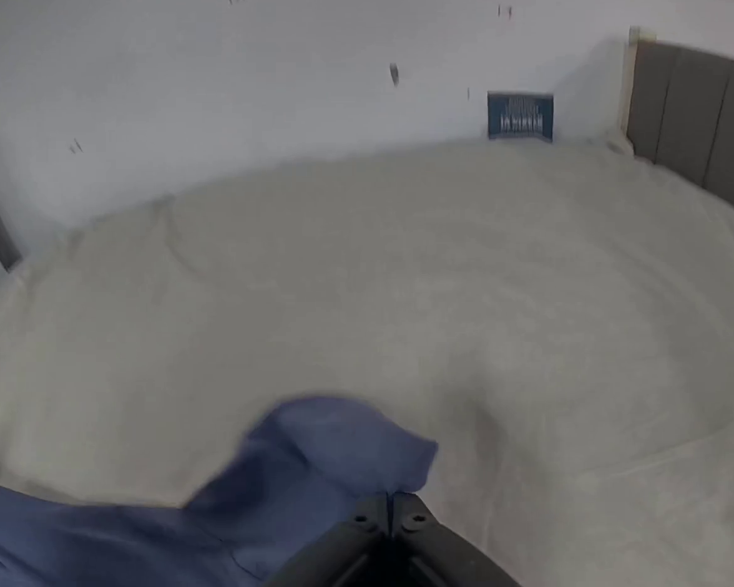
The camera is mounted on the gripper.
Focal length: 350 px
(1) Is the surface at (265, 350) more distant from the camera than 20 inches?
A: Yes B: No
Solution: B: No
(2) Where along the depth axis is the surface at (531, 471), counting from the camera?
A: 15.0 inches B: 7.7 inches C: 4.0 inches
Solution: B: 7.7 inches
(3) Is it the surface at (143, 480) or the surface at (537, 538) that's closer to the camera?
A: the surface at (143, 480) B: the surface at (537, 538)
Solution: B: the surface at (537, 538)
(4) Guess how far the surface at (176, 485) is from the lens.
A: 9.0 inches B: 18.6 inches C: 4.4 inches
Solution: A: 9.0 inches
(5) How big is the depth gap between the surface at (193, 99) and the surface at (613, 406)?
A: 32.4 inches B: 22.4 inches
Solution: B: 22.4 inches
(6) what is distance between the surface at (613, 406) and the surface at (531, 471)
A: 3.5 inches B: 2.3 inches
Solution: A: 3.5 inches
